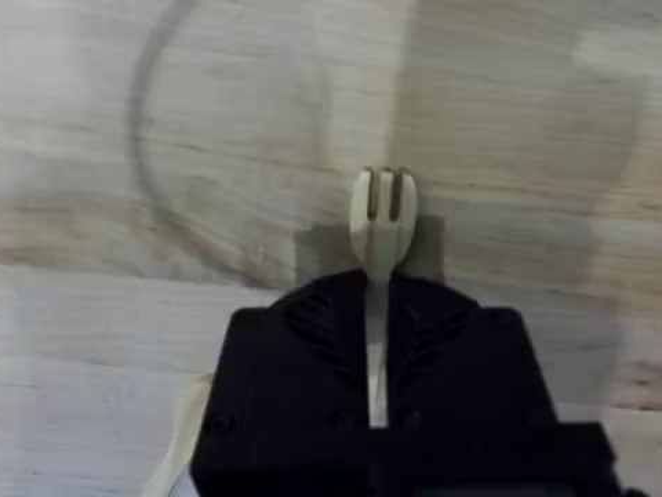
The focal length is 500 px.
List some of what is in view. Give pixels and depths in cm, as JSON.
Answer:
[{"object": "small pale wooden fork", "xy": [378, 220], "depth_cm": 19.8}]

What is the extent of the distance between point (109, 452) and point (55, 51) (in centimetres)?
18.3

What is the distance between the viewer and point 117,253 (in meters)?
0.212

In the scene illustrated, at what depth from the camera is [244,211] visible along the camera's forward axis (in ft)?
0.658

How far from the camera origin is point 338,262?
206mm

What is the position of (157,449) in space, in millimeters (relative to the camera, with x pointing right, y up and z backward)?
(-83, -97, -253)

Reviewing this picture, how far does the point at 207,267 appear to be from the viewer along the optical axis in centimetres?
21.2

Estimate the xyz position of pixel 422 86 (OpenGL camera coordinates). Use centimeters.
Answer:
(3.3, 5.8, -17.6)

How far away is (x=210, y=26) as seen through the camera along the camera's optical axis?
0.175m

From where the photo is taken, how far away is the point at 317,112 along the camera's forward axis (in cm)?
18.3

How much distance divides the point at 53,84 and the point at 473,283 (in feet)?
0.572

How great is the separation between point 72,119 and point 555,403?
23.3cm

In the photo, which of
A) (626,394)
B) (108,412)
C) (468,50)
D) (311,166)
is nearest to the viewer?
(468,50)

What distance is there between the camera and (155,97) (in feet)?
0.609

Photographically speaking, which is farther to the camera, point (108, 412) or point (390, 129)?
point (108, 412)

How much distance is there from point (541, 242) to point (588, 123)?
48 millimetres

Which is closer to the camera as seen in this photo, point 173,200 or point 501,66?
point 501,66

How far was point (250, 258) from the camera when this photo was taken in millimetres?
208
